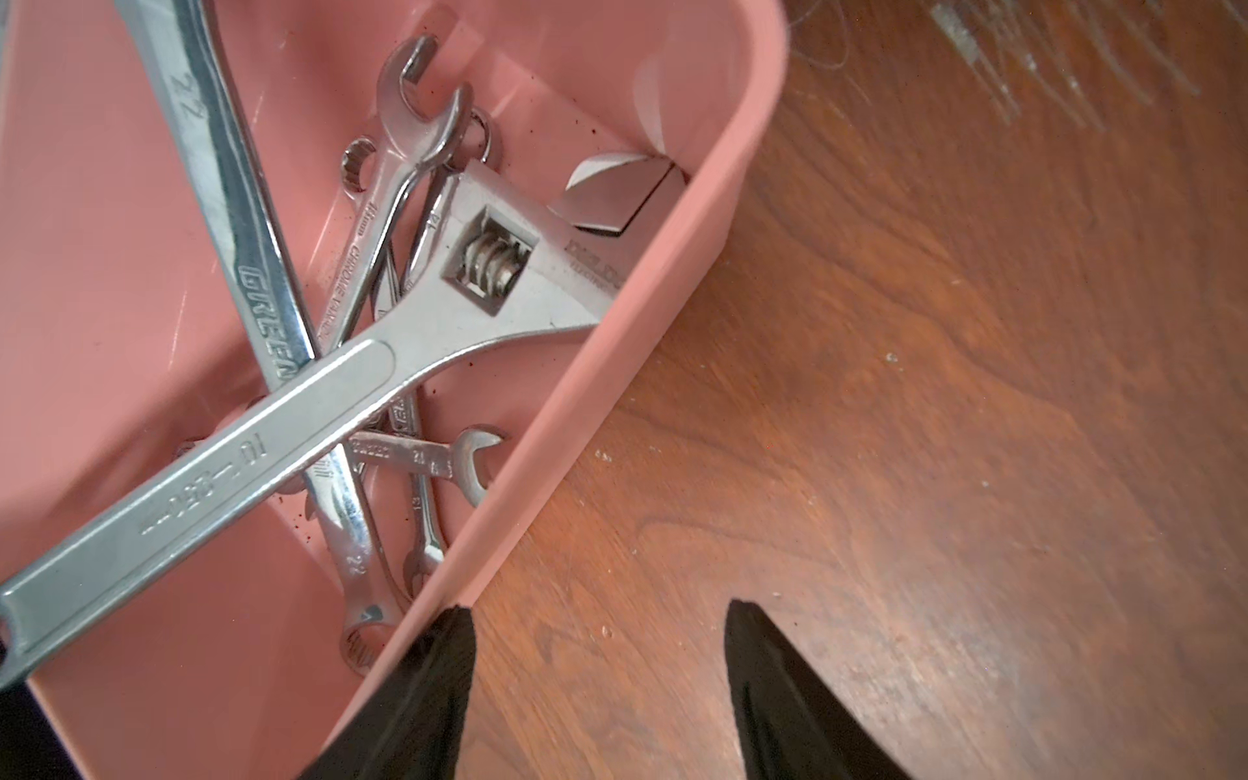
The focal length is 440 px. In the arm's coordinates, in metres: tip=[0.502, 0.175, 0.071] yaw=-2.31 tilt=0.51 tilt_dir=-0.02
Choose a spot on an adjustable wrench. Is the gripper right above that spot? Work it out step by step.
Adjustable wrench: at (301, 420)
Going straight down, the gripper lands at: (669, 530)
Error right in the image: about -0.093 m
Error up in the image: about 0.038 m
Image right, in the arm's axes = (cos(yaw), sin(yaw)) = (cos(-2.31), sin(-2.31)) = (-0.674, -0.739)
Image up, in the arm's axes = (-sin(yaw), cos(yaw)) = (0.739, -0.674)
Move = error right * image right + error up * image up = -0.093 * (-0.674, -0.739) + 0.038 * (0.739, -0.674) = (0.091, 0.043) m
Goal = tip + move = (0.502, 0.175) + (0.091, 0.043) = (0.593, 0.218) m
Length of the move = sqrt(0.091^2 + 0.043^2) = 0.101 m
Lined up (within 0.02 m)? 0.101 >= 0.02, so no
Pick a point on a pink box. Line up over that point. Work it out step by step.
Pink box: at (210, 684)
Going straight down, the gripper lands at: (669, 530)
Error right in the image: about -0.146 m
Error up in the image: about -0.051 m
Image right, in the arm's axes = (cos(yaw), sin(yaw)) = (cos(-2.31), sin(-2.31)) = (-0.674, -0.739)
Image up, in the arm's axes = (-sin(yaw), cos(yaw)) = (0.739, -0.674)
Move = error right * image right + error up * image up = -0.146 * (-0.674, -0.739) + (-0.051) * (0.739, -0.674) = (0.061, 0.142) m
Goal = tip + move = (0.502, 0.175) + (0.061, 0.142) = (0.563, 0.317) m
Length of the move = sqrt(0.061^2 + 0.142^2) = 0.155 m
Lined up to begin with (within 0.02 m)? 0.155 >= 0.02, so no
